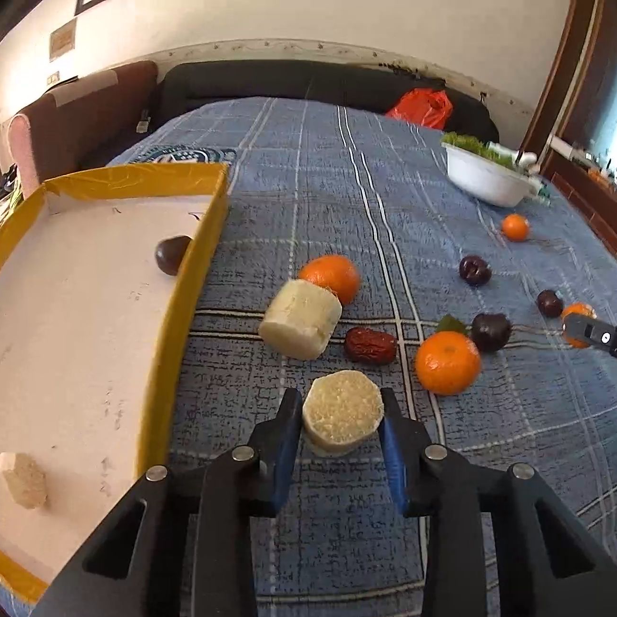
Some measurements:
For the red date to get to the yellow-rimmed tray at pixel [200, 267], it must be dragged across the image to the left.
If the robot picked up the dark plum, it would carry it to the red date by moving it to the right in the frame.
